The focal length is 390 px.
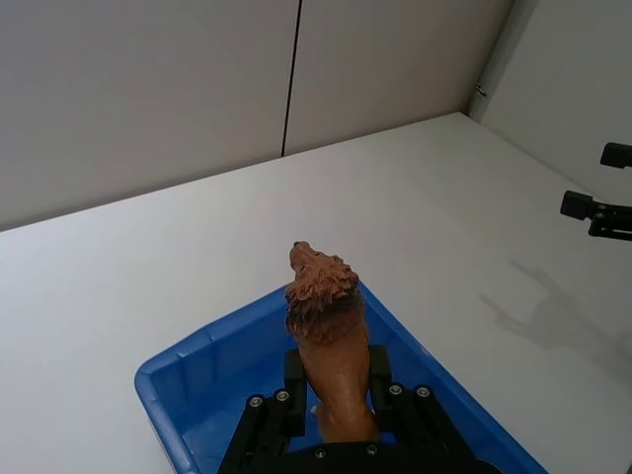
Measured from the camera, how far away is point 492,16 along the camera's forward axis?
0.654 metres

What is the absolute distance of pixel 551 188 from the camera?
632 millimetres

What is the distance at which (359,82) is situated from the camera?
57.1 cm

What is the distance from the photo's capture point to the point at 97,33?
33.6cm

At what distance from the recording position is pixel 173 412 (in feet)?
0.944

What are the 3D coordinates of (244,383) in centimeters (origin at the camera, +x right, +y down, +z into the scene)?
(-6.0, 12.4, 31.6)

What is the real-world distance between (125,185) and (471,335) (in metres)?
0.414

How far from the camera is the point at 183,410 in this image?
292 millimetres

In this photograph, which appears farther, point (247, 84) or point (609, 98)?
point (609, 98)

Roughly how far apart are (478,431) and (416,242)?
25.2cm

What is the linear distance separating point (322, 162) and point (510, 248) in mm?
280

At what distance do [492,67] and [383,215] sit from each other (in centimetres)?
41.8

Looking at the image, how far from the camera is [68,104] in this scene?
0.359 m

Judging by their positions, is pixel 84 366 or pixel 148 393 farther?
pixel 84 366

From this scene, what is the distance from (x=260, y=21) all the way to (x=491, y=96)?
0.490 meters

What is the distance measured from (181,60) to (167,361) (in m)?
0.299

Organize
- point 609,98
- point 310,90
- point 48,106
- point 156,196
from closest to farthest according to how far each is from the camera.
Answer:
1. point 48,106
2. point 156,196
3. point 310,90
4. point 609,98

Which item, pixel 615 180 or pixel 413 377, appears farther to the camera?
pixel 615 180

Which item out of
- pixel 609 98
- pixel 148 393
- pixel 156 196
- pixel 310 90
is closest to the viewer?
pixel 148 393

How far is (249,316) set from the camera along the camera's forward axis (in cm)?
28.6

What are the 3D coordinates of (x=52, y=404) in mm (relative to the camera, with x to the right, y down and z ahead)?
(-197, 129, 287)

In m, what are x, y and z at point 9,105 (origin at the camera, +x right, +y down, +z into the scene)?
(-0.266, -0.109, 0.332)

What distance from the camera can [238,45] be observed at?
422 mm
